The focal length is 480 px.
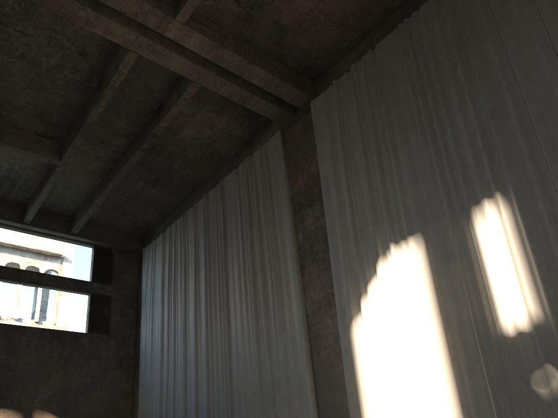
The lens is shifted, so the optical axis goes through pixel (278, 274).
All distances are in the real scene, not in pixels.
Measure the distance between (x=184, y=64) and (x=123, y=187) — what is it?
227 inches

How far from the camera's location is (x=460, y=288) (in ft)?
23.5

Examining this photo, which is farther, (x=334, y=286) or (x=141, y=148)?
(x=141, y=148)

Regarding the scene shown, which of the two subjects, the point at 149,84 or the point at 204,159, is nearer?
the point at 149,84

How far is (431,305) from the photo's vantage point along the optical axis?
744 centimetres

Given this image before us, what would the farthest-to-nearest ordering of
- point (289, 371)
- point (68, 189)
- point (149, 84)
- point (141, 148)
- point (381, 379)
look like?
point (68, 189)
point (141, 148)
point (149, 84)
point (289, 371)
point (381, 379)

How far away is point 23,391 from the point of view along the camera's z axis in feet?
44.7

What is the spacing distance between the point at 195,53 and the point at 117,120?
310 centimetres

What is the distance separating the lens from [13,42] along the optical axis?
965cm

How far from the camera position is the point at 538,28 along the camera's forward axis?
694 cm

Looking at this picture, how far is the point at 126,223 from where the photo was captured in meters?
16.6

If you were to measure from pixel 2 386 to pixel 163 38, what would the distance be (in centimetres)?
1025

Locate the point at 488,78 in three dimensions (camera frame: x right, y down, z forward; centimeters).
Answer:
(326, -304, 744)

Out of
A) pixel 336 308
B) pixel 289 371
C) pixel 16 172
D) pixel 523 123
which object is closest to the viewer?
pixel 523 123

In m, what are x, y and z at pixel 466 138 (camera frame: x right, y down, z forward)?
(2.93, -2.12, 7.51)

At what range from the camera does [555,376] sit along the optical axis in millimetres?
5875

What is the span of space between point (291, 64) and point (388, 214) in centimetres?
461

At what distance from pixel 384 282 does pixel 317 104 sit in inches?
186

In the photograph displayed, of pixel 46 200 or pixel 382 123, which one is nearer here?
pixel 382 123

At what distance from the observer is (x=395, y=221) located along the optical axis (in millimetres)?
8350

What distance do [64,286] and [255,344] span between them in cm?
806

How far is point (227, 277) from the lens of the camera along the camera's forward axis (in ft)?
40.4

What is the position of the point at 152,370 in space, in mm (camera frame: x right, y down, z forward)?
(-3817, 2946, 14492)
